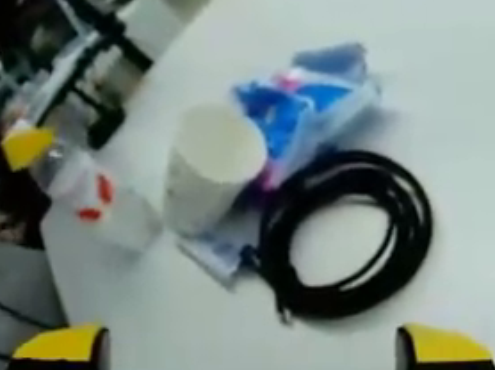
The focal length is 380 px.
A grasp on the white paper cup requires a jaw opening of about 5.0 cm.
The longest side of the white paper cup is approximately 9.2 cm.
